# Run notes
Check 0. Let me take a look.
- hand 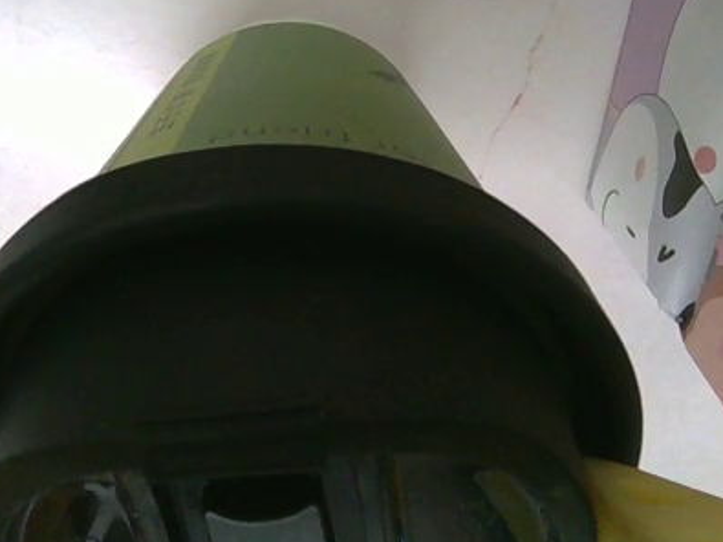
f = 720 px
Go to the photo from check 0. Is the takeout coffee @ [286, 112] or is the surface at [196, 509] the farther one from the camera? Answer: the takeout coffee @ [286, 112]
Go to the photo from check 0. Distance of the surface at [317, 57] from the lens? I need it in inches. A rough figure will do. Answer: 5 inches
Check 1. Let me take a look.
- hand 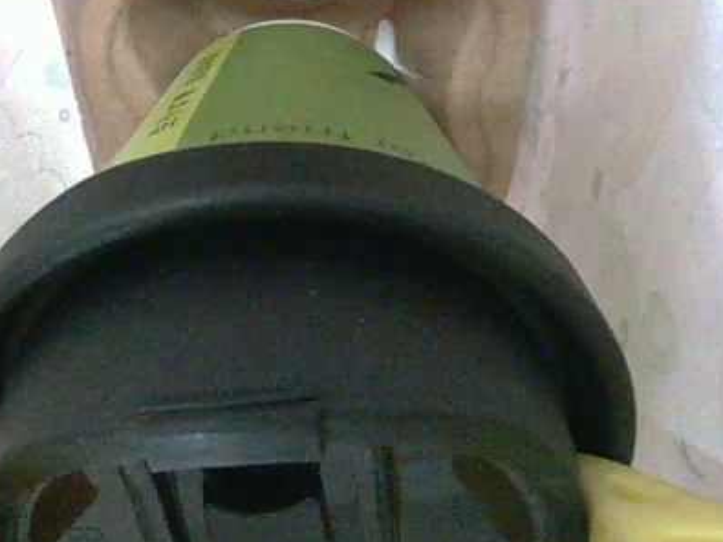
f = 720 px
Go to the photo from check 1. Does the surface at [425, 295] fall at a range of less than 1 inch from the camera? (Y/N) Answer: N
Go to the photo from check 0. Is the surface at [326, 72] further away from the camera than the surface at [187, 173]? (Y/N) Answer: Y
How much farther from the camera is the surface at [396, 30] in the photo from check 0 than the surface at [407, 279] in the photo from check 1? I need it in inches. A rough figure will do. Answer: 4 inches
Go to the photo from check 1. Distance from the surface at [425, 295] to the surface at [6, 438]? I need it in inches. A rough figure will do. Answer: 2 inches
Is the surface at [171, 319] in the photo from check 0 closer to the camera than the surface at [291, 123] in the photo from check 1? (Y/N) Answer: Y
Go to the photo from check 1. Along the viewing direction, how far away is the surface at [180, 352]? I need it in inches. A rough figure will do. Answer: 3 inches
